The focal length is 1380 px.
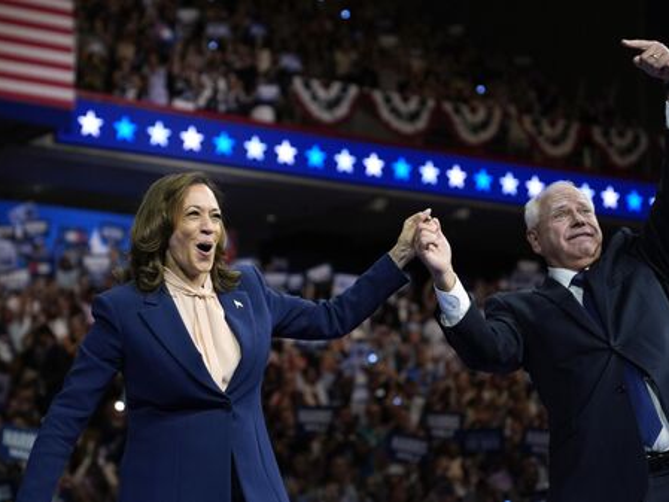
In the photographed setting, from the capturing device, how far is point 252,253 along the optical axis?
19.3 meters

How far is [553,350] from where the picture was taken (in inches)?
136

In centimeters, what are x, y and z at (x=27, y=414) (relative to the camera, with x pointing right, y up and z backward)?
(-202, -108, -906)

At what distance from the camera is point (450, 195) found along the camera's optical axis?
668 inches

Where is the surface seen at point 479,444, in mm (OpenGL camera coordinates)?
(1161, -1556, -11145)

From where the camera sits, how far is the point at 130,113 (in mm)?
14470

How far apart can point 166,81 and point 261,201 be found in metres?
3.14

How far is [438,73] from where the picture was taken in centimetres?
1781

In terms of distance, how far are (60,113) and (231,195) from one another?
464cm

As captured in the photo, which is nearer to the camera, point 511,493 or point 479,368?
point 479,368

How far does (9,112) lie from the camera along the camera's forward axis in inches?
488

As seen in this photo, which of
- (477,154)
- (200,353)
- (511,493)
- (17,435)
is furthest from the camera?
(477,154)

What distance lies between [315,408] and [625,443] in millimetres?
7324

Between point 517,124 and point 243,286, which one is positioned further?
point 517,124

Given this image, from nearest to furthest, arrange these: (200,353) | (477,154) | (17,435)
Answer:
(200,353), (17,435), (477,154)

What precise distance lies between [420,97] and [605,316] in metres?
13.5

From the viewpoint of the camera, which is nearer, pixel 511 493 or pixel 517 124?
pixel 511 493

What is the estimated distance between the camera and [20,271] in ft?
39.2

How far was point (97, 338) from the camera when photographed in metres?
3.16

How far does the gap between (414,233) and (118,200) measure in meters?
14.2

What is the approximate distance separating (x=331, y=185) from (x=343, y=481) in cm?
704

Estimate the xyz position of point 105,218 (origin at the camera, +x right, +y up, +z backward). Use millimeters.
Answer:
(-2898, 414, -17396)

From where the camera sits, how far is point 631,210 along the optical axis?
16918 mm
